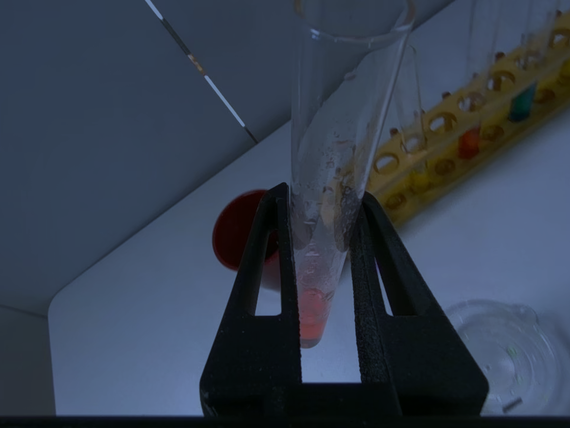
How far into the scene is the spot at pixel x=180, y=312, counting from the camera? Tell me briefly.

About 45.4 cm.

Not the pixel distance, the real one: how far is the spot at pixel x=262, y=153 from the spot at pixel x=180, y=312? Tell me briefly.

Looks like 22.6 cm.

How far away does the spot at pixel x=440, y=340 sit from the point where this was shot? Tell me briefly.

About 7.5 cm from the camera.

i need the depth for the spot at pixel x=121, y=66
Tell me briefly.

It's 38.3 cm away.

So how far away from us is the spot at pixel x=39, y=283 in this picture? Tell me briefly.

Approximately 53.6 cm.

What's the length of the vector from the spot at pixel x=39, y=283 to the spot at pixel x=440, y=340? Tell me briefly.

The distance is about 60.0 cm.

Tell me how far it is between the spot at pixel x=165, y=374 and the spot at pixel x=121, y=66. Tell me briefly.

Just about 33.2 cm.

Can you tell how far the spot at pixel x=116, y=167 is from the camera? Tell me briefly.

The spot at pixel x=116, y=167 sits about 46.0 cm away.

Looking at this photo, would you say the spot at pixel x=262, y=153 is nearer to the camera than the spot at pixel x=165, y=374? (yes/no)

No

